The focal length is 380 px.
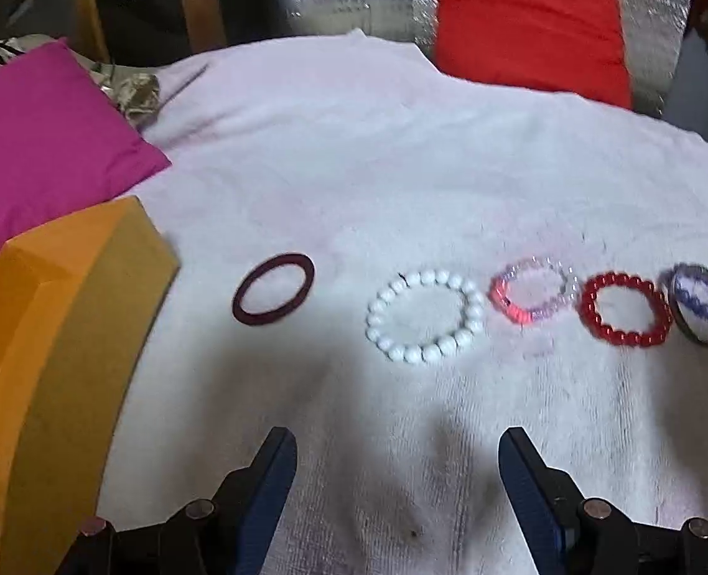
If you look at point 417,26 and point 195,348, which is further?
point 417,26

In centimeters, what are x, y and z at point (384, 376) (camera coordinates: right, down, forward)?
(1.5, 4.3, 18.3)

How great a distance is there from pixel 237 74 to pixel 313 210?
36.4 cm

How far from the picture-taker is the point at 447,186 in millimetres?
287

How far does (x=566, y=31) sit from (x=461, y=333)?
2.383 feet

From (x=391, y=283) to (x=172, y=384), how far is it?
0.458ft

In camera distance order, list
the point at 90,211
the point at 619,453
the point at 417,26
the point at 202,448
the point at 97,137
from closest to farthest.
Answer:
1. the point at 619,453
2. the point at 202,448
3. the point at 90,211
4. the point at 97,137
5. the point at 417,26

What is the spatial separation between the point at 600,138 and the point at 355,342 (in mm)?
391

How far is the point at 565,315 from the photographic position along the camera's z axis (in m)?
0.190

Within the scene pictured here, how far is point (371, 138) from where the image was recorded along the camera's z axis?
37.8 centimetres

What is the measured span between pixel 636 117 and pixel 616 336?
1.729ft

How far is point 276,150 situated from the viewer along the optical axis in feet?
1.279

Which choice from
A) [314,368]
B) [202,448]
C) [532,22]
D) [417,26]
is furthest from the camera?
[417,26]

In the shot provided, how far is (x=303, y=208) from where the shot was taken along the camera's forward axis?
28.9cm

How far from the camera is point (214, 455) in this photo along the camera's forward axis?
0.161m

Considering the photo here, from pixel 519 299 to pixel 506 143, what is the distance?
0.215m

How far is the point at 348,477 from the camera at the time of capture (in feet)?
0.487

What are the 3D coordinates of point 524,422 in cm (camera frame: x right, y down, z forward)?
(7.7, 6.1, 15.4)

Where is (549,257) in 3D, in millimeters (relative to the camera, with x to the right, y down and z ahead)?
(123, -22, 221)

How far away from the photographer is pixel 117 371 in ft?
0.603

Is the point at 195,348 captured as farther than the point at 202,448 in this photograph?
Yes

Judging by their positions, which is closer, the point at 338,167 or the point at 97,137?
the point at 338,167

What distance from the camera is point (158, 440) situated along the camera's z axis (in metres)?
0.168
